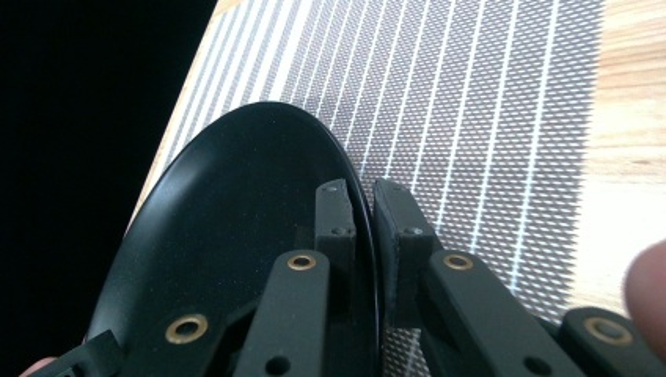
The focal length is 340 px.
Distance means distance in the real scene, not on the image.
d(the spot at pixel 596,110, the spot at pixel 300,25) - 16.8 cm
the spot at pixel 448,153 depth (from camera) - 11.9 cm
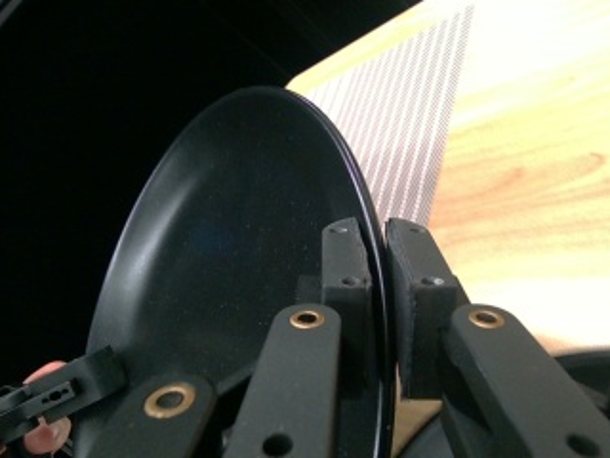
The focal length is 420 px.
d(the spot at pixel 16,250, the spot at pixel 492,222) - 103.8 cm
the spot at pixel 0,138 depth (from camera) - 88.5 cm
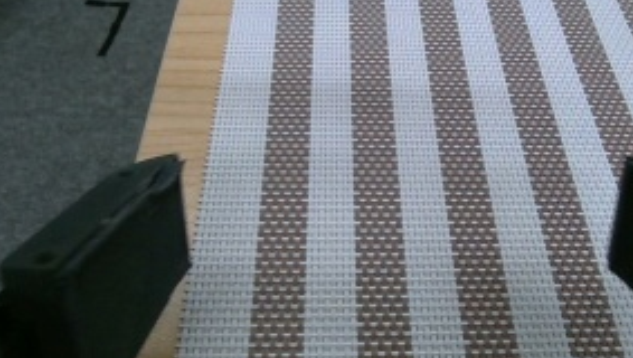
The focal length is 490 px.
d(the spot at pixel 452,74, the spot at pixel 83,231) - 10.9 cm
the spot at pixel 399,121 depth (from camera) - 13.1 cm
